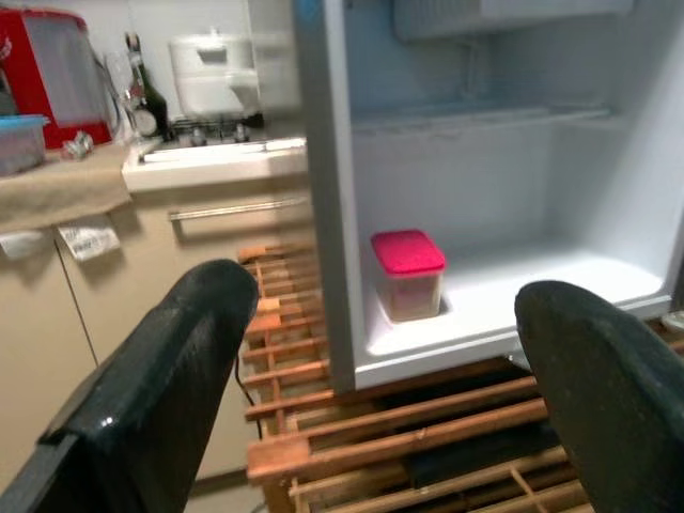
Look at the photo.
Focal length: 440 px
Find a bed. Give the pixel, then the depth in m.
I can't spot any bed.
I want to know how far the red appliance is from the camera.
It's roughly 0.878 meters from the lens.
